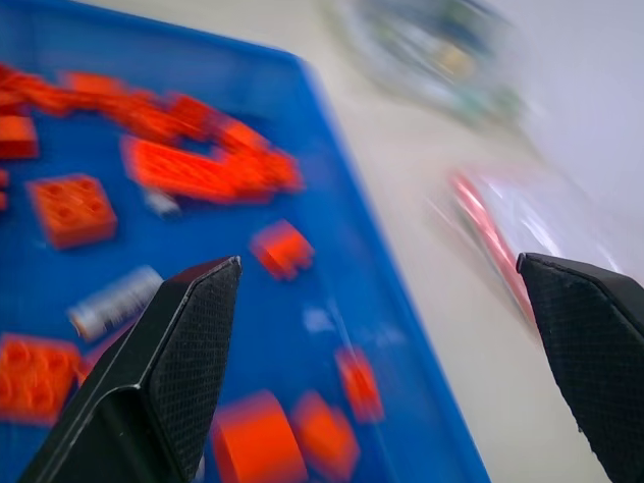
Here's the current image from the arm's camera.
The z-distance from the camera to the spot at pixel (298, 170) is 29.2 cm.
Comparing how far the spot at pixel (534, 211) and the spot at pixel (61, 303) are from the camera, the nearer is the spot at pixel (61, 303).
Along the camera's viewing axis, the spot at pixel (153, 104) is 28.0 cm out.
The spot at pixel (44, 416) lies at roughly 15.6 cm from the camera.
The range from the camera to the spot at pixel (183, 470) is 6.6 cm.
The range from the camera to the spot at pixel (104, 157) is 24.4 cm.
